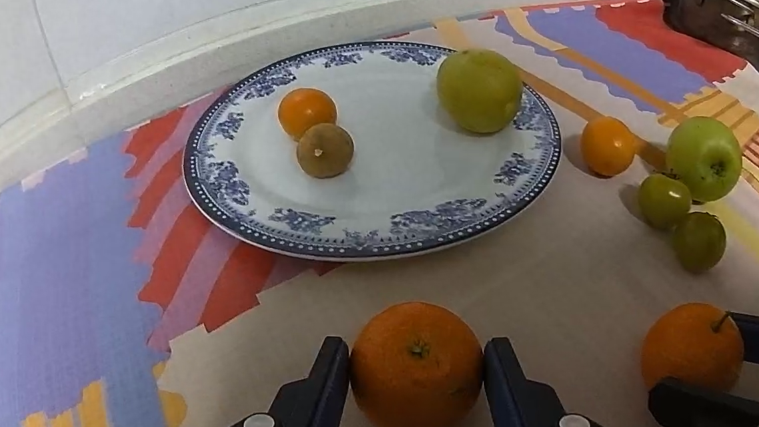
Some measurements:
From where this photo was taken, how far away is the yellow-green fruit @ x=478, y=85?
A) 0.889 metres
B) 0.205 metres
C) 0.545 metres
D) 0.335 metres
B
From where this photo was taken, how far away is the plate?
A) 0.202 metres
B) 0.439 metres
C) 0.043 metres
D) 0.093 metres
A
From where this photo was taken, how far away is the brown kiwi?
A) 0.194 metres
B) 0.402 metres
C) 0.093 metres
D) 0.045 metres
A
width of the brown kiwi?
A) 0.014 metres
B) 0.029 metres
B
